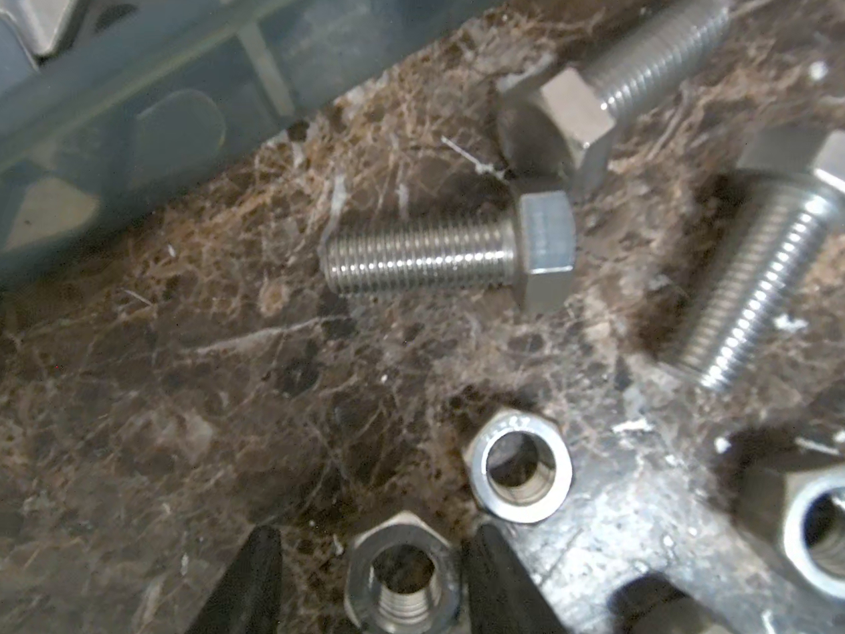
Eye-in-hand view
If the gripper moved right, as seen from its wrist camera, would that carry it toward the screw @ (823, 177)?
Yes
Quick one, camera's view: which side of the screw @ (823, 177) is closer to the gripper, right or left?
Left
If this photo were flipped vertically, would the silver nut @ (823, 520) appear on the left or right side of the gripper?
Right
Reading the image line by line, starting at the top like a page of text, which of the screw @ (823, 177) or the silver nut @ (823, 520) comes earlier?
The screw
